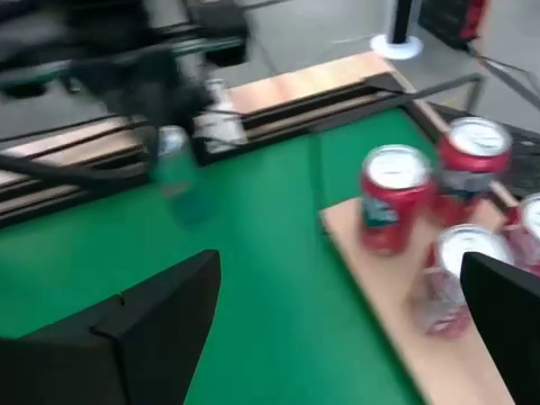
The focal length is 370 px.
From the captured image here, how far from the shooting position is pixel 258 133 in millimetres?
602

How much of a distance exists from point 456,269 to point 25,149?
26.28 inches

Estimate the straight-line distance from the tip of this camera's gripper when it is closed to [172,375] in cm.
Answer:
5.4

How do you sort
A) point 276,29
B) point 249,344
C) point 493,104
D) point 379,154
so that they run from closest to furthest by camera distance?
point 379,154
point 249,344
point 493,104
point 276,29

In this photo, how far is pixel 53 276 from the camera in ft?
1.647

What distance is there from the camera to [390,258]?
0.402 m

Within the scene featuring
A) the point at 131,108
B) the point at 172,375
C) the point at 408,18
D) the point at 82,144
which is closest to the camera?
the point at 172,375

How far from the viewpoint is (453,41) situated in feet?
6.915

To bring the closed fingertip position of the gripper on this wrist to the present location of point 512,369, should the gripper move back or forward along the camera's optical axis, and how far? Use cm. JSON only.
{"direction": "back", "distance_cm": 2.9}

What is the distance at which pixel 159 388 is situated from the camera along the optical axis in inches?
2.93

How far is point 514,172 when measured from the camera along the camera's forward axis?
828 mm

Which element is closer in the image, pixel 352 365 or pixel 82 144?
pixel 352 365

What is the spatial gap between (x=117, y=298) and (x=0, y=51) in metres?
0.275

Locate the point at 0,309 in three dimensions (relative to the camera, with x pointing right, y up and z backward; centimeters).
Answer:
(-33.0, -13.3, -48.2)

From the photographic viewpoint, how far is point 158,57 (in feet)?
0.923

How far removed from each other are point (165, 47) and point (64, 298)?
0.354 meters

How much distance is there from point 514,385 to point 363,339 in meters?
0.344

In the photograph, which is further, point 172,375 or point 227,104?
point 227,104

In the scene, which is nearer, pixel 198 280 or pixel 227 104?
pixel 198 280

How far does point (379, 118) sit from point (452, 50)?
1975 mm

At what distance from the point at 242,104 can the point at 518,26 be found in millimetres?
2533

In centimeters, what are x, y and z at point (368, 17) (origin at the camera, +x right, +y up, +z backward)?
(68.1, 127.5, -243.9)

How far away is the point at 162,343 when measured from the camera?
2.95 inches

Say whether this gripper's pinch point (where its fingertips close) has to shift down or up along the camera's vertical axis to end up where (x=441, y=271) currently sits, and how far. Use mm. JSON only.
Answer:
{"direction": "down", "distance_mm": 36}

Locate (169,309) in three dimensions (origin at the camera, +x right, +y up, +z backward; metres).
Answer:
(-0.020, -0.022, -0.077)

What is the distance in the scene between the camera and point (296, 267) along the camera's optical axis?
0.463m

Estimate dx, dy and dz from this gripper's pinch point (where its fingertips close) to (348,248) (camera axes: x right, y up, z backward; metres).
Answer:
(0.070, -0.034, -0.311)
